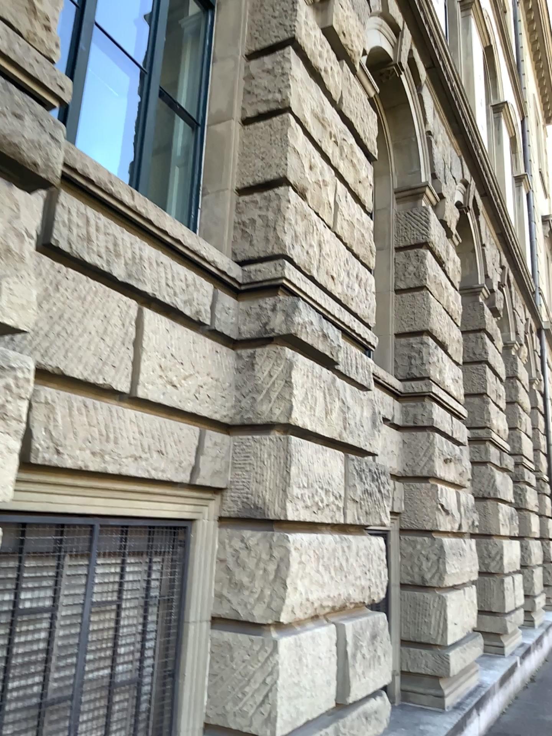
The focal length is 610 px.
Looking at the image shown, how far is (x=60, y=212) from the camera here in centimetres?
245

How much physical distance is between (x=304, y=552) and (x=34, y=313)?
6.45 feet

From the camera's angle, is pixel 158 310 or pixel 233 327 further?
pixel 233 327

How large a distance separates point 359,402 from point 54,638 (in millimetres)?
2464

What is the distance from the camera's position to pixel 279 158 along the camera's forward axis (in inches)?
150

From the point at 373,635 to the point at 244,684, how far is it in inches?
51.5

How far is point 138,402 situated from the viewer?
2.84 meters

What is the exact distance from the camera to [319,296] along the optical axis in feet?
13.1

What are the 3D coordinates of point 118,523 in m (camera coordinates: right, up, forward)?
(-0.75, -0.78, 2.92)

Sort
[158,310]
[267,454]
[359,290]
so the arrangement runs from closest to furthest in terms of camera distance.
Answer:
[158,310] < [267,454] < [359,290]

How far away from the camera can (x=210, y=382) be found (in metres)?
3.33

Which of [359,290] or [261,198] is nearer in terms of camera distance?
[261,198]

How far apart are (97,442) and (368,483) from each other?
2.18 m

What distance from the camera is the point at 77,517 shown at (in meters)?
2.73

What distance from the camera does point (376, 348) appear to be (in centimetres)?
491

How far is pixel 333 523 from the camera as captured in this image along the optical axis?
142 inches

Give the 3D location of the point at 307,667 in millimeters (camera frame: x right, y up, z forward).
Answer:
(179, -1682, 3352)

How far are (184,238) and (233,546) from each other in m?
1.63

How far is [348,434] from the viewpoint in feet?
13.3

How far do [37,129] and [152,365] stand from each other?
4.10ft

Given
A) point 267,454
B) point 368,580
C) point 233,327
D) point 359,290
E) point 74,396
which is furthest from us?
point 359,290

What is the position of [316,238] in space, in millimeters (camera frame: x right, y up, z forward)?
(275, 809, 4070)

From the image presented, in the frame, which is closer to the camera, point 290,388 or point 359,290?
point 290,388
